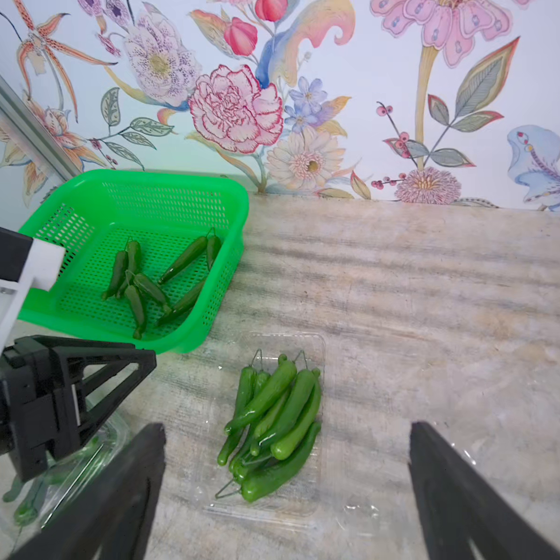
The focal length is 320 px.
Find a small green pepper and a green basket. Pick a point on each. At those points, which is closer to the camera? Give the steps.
Small green pepper: at (191, 253), depth ~ 51.2 cm
Green basket: at (106, 208), depth ~ 59.5 cm
Depths: 51.2 < 59.5
Answer: small green pepper
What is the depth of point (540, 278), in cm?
41.3
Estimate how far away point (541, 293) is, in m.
0.401
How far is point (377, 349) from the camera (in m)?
0.402
